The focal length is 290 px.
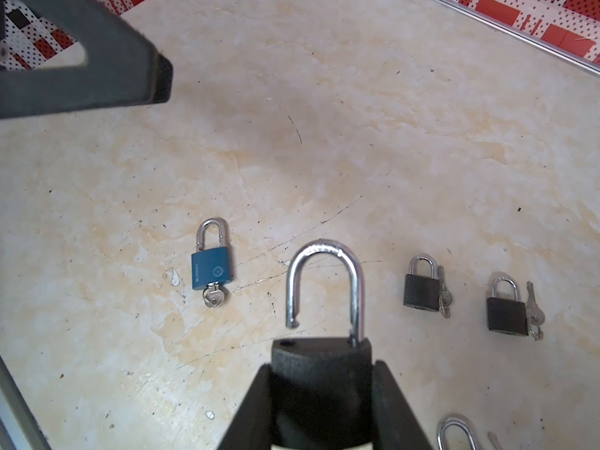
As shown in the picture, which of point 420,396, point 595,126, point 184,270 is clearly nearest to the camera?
point 420,396

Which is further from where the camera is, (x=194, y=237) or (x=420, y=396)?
(x=194, y=237)

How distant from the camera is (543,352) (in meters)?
0.25

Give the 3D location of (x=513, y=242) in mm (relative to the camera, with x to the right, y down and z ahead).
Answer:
(226, 17, 293)

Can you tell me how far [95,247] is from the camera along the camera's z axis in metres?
0.33

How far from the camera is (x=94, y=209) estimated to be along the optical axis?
1.163 ft

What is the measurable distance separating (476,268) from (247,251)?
23.9 centimetres

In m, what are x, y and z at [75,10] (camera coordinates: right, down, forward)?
(-0.054, -0.049, 0.073)

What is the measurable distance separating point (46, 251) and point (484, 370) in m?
0.46

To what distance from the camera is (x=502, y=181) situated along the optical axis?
1.055 ft

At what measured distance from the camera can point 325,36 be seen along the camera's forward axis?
441 mm

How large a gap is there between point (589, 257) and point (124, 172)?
0.53 meters

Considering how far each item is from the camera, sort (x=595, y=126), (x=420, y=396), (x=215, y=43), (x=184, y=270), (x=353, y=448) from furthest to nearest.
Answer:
(x=215, y=43)
(x=595, y=126)
(x=184, y=270)
(x=420, y=396)
(x=353, y=448)

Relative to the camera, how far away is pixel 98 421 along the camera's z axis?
269 mm

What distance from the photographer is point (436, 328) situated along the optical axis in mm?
269

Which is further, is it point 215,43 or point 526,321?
point 215,43

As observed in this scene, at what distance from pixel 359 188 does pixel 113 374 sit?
0.988 feet

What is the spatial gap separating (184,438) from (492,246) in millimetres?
337

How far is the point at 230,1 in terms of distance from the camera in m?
0.49

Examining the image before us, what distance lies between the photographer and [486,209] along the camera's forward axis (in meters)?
0.31

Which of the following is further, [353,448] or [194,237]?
[194,237]

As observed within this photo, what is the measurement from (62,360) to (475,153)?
0.48 metres

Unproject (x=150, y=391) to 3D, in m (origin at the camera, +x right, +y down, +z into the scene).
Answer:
(-0.134, 0.140, 0.274)
